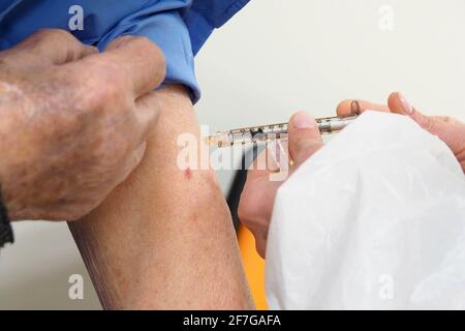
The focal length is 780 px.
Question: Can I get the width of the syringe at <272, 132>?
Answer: Something like 10 millimetres.

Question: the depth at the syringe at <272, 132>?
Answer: It's 487 millimetres away.

